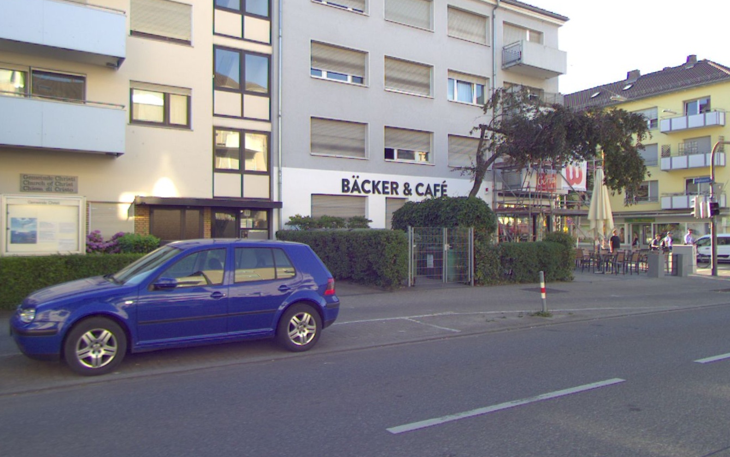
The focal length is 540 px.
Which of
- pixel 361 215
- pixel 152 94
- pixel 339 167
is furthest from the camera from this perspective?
pixel 339 167

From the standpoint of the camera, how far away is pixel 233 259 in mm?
6798

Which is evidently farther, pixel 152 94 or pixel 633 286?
pixel 152 94

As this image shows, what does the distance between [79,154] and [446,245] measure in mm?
11358

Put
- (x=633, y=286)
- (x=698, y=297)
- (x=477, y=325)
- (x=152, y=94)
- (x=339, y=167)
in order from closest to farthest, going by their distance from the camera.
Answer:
(x=477, y=325) → (x=698, y=297) → (x=633, y=286) → (x=152, y=94) → (x=339, y=167)

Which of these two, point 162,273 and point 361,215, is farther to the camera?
point 361,215

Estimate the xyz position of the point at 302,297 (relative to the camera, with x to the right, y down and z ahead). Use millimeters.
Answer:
(-860, 915, 7394)

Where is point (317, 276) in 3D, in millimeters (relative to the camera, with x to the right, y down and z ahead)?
(-661, 639, 7395)

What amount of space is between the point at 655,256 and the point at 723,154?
24454 millimetres

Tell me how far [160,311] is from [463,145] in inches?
810

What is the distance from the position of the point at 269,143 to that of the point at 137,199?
5226mm

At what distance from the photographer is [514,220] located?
3062 centimetres

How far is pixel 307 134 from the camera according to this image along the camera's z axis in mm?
20375

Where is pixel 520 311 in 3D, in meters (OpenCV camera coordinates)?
(3.01, 1.53, 10.60)

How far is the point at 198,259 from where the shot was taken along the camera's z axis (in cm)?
782

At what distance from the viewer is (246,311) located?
6801 mm

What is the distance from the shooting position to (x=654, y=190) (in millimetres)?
42783

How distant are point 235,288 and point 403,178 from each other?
16.6 meters

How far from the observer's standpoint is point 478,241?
15344 millimetres

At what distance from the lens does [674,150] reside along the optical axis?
1630 inches

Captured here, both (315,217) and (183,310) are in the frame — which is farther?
(315,217)

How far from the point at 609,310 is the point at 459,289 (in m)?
3.69

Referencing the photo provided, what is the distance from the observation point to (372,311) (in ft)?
33.2
